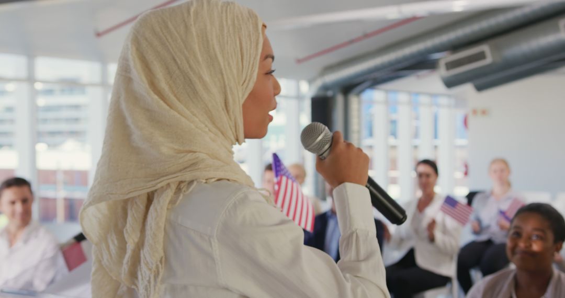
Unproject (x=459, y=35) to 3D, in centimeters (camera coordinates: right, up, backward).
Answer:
(236, 151, -720)

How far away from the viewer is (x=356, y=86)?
10836mm

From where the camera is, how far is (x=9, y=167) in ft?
37.7

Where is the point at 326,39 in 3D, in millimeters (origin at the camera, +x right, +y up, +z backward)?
(729, 1829, -9023)

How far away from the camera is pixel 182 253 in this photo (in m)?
0.88

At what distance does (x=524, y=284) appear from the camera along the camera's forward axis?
2.40m

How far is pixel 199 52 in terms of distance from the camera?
0.94 meters

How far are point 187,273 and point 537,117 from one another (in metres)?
11.6

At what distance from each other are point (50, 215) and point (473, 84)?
33.9 feet

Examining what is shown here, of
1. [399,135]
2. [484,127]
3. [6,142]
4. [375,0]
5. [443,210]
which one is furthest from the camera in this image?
[399,135]

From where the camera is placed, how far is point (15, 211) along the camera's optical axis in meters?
3.89

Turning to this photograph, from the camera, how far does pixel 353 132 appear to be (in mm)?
10992

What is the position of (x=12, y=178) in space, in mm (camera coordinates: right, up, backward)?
(-1967, -212, -3943)

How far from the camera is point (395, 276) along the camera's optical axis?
4.46 m

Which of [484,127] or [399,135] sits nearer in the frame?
[484,127]

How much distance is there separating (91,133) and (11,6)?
452cm

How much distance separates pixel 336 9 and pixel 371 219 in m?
5.62

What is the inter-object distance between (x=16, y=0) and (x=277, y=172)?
3.30 m

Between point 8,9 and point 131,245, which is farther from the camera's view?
point 8,9

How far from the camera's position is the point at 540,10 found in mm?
6047

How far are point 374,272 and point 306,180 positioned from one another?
37.0 feet

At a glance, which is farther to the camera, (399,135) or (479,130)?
(399,135)

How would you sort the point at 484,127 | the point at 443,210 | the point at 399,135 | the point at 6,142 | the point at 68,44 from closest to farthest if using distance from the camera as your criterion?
the point at 443,210
the point at 68,44
the point at 6,142
the point at 484,127
the point at 399,135
